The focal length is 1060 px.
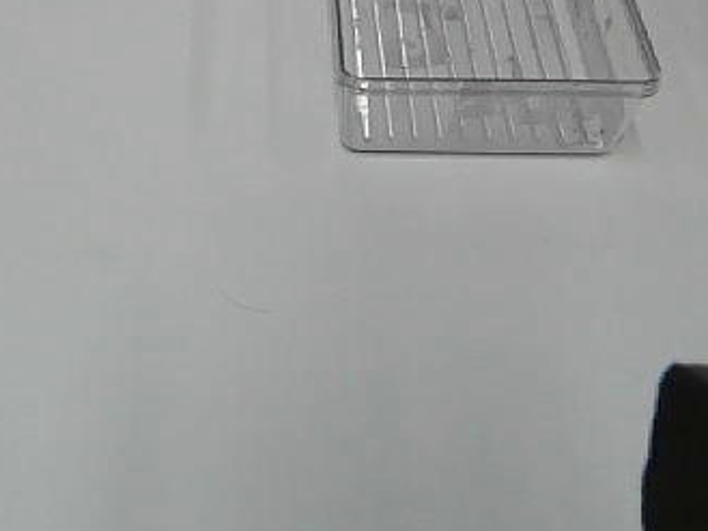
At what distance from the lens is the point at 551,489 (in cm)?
39.4

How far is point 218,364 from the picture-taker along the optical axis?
408 millimetres

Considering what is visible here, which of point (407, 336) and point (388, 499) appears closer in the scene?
point (388, 499)

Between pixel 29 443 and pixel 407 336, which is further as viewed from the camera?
pixel 407 336

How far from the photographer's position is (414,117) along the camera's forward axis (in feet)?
1.541

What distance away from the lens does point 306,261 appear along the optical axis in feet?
1.447

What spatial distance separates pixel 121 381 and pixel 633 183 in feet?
0.787

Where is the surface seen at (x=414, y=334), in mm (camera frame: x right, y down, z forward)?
(23, 27, 426)

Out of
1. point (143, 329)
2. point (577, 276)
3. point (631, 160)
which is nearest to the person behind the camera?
point (143, 329)

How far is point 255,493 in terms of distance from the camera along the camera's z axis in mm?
380

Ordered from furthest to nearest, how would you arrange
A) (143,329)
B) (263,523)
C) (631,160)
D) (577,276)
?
1. (631,160)
2. (577,276)
3. (143,329)
4. (263,523)

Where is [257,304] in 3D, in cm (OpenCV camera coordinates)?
(-3.9, 1.6, 42.6)

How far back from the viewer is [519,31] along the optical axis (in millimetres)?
539

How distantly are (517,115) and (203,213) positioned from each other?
14.3cm

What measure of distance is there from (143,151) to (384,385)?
0.153m

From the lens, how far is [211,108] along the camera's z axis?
48.7 cm

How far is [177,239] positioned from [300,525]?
13.1 cm

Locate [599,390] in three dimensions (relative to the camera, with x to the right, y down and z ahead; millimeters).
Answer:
(91, 46, 420)

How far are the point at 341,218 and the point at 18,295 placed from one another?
13.9 centimetres

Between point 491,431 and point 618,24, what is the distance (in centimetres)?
20.2

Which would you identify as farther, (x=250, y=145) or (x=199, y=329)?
(x=250, y=145)

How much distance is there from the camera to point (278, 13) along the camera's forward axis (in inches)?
20.87

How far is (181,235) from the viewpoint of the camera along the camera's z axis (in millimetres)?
442
